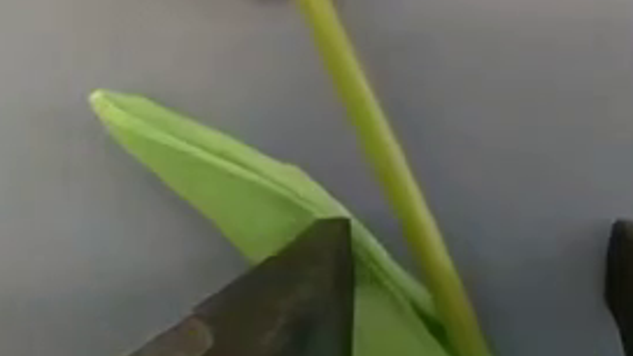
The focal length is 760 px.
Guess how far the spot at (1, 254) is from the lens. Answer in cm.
11.5 centimeters.
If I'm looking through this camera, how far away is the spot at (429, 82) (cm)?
10.0 centimeters.
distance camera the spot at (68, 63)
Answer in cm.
10.8 centimeters.
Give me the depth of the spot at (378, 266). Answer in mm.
104 millimeters.
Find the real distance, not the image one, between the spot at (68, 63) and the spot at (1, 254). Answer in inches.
1.2 inches.
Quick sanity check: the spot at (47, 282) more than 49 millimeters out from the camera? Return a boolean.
True
